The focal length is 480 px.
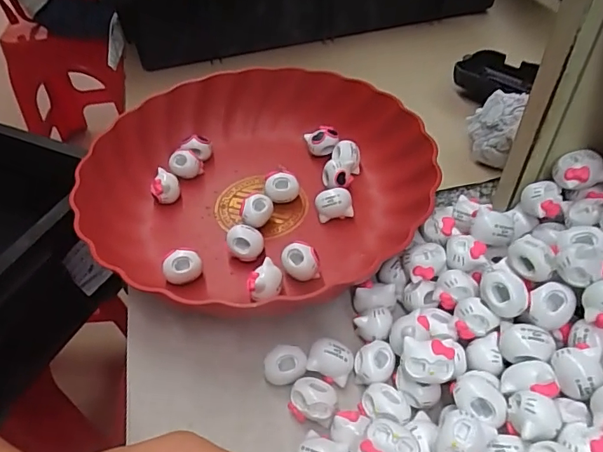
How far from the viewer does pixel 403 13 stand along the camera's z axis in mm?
561

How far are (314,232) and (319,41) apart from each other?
0.296m

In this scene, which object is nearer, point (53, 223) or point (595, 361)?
point (595, 361)

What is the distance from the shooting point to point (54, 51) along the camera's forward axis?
1236 mm

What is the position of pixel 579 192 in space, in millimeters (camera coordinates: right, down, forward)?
(163, -19, 296)

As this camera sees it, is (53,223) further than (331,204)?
Yes

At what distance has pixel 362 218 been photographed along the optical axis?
36.8 centimetres

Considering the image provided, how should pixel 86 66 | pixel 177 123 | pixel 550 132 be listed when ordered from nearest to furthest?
pixel 550 132
pixel 177 123
pixel 86 66

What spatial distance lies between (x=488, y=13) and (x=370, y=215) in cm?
37.2

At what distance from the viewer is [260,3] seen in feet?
1.673

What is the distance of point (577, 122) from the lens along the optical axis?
11.04 inches

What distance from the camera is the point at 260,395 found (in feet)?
0.888

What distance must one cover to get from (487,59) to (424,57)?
5.32 inches

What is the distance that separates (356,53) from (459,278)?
1.248 feet

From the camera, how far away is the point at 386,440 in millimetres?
218

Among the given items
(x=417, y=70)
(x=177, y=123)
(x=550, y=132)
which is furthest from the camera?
(x=417, y=70)

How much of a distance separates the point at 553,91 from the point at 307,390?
204 millimetres

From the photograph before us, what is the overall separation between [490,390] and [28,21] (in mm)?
1391

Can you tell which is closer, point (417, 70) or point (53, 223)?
point (53, 223)

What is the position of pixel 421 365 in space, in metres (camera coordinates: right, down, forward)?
(0.059, 0.069, 0.240)

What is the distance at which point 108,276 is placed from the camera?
599mm

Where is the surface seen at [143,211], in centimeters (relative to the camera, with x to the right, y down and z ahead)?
(-12.4, -1.1, 36.8)

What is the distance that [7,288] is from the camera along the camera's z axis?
1.429 feet
